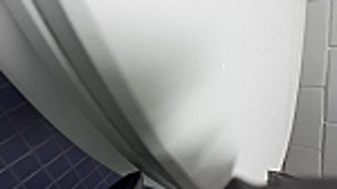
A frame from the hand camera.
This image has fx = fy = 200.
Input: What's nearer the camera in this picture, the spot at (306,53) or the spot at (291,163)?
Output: The spot at (306,53).
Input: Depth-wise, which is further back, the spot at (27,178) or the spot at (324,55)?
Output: The spot at (27,178).
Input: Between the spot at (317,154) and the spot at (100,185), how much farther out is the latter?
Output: 132 millimeters.
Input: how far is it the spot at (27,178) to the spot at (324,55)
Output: 662 millimeters.
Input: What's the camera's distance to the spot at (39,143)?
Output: 465 millimeters.
